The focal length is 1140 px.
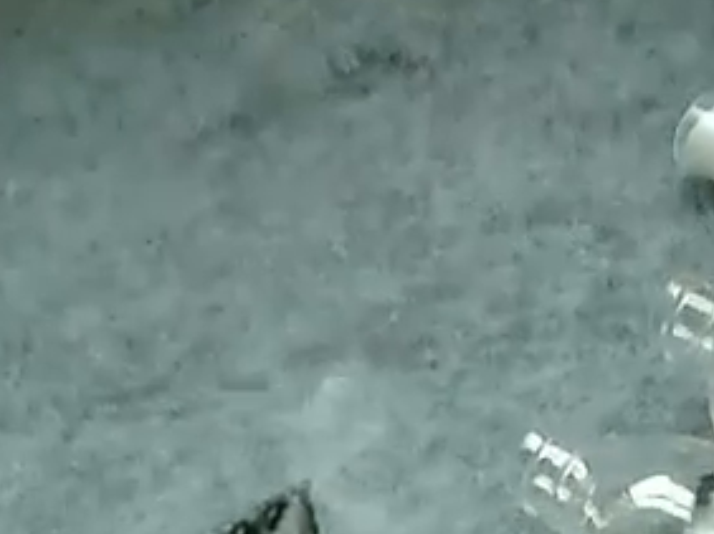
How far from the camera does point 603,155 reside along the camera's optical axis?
28.0cm

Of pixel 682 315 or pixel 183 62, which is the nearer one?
pixel 682 315

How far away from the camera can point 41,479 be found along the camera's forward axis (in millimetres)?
292

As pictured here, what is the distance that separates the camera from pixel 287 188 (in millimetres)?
309

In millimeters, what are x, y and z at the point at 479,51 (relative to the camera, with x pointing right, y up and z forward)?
(33, 57, 308)

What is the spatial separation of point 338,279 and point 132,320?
0.193 feet

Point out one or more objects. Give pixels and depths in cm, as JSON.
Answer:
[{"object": "grey carpet", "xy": [49, 236], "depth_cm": 33.1}]

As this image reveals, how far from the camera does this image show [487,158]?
0.29 meters

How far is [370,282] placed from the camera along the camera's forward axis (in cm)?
28.5

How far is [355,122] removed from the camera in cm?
31.2

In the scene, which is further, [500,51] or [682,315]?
[500,51]

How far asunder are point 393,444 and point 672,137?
0.10 meters

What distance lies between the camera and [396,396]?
0.27 metres

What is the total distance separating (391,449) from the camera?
0.26 metres

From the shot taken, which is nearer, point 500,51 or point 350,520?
point 350,520

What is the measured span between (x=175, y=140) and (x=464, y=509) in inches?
5.65

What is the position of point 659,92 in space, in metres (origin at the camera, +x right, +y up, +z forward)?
(0.074, 0.042, 0.283)
